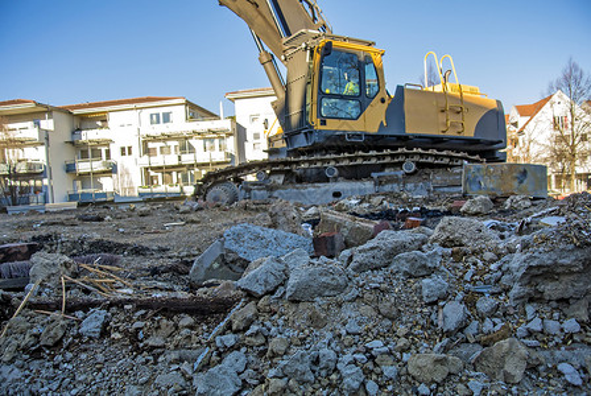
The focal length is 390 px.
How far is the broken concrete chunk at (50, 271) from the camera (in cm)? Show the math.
Edges: (29, 269), (77, 269)
Actual size ~ 35.9 cm
Apparent size = 77 - 29 = 48 px
Depth = focal length * actual size / apparent size = 390 * 35.9 / 48 = 291.7 cm
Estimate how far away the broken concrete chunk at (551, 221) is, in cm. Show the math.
Edges: (539, 222), (565, 220)
Actual size ~ 19.6 cm
Apparent size = sqrt((565 - 539)**2 + (222 - 220)**2) = 26 px
Depth = focal length * actual size / apparent size = 390 * 19.6 / 26 = 294.0 cm
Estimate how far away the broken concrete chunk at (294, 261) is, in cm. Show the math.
Edges: (285, 266), (309, 254)
Actual size ~ 18.4 cm
Apparent size = sqrt((309 - 285)**2 + (266 - 254)**2) = 27 px
Depth = focal length * actual size / apparent size = 390 * 18.4 / 27 = 265.8 cm
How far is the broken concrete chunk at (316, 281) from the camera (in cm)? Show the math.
Edges: (285, 289), (348, 277)
Actual size ~ 37.0 cm
Apparent size = sqrt((348 - 285)**2 + (289 - 277)**2) = 64 px
Depth = focal length * actual size / apparent size = 390 * 37.0 / 64 = 225.5 cm
